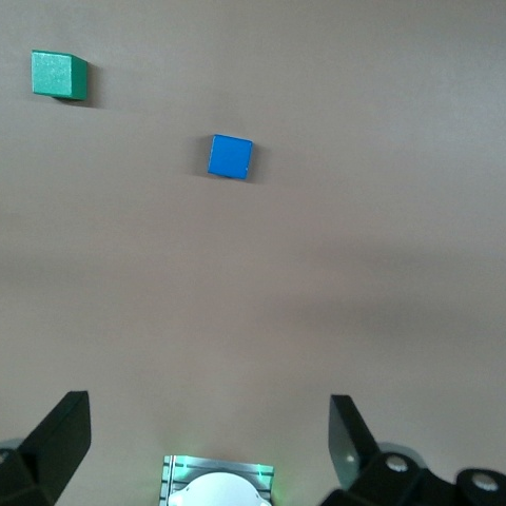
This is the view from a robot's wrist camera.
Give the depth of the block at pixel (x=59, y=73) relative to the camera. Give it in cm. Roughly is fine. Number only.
49
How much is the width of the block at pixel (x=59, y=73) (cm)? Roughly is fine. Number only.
6
